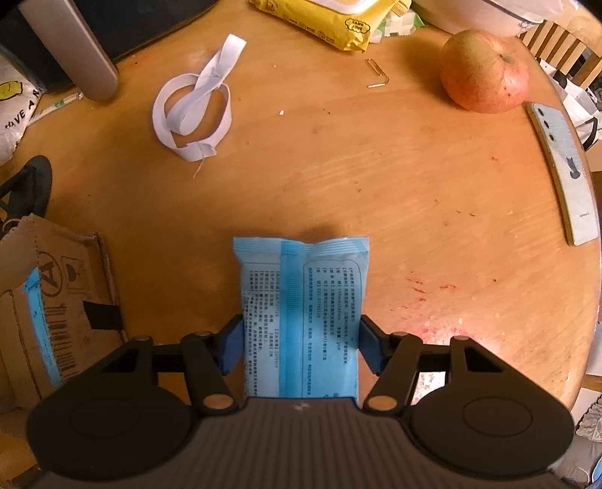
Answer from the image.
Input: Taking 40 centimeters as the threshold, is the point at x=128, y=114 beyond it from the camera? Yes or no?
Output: no
